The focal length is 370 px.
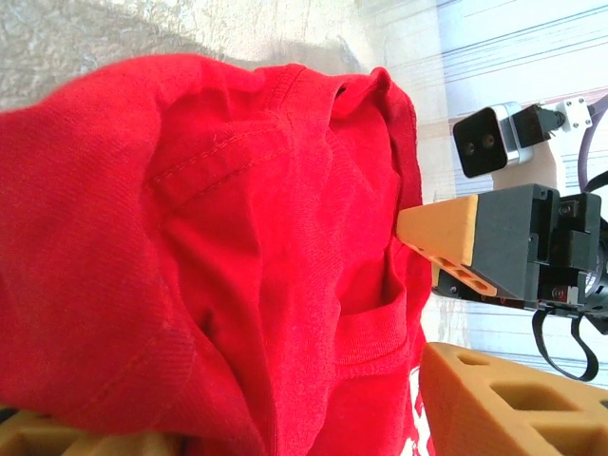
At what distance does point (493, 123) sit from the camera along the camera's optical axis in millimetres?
231

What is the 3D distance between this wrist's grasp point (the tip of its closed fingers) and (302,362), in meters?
0.02

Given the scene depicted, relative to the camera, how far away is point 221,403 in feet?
0.22

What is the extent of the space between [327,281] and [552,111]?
18.9 centimetres

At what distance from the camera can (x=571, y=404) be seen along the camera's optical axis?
0.06m

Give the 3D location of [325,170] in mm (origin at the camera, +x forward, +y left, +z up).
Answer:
(132, -9, 20)

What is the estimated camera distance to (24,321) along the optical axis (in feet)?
0.20

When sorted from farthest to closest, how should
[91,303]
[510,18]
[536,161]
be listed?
[510,18]
[536,161]
[91,303]

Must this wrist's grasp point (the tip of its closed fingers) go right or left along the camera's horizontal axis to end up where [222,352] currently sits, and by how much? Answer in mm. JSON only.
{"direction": "left", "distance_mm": 18}

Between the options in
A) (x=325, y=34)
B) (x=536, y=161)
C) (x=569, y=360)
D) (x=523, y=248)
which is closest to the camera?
(x=523, y=248)

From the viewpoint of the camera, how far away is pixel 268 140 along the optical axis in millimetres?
105

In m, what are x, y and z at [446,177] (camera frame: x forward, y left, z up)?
(0.502, -0.198, 0.066)

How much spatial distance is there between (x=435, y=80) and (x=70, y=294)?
0.52 m

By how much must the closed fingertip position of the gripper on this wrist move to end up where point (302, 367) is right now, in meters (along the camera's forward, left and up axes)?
(0.015, 0.000, -0.007)

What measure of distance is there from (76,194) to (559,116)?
0.25 m

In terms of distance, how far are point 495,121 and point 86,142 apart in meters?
0.23

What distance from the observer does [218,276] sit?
3.43 inches

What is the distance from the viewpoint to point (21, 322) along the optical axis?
60 mm

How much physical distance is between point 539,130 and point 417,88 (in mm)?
198

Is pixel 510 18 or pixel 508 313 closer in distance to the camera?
pixel 510 18

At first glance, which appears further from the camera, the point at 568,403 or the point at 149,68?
the point at 149,68

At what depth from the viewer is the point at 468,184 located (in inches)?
24.47

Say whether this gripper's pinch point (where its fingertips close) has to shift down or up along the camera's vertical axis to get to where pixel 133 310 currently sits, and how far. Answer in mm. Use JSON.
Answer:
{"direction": "up", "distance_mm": 20}

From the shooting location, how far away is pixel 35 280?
0.197 ft

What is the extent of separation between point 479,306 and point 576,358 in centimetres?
16.2

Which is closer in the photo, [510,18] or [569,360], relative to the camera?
[510,18]

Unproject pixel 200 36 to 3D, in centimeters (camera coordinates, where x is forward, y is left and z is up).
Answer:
(12.4, 3.4, 6.4)
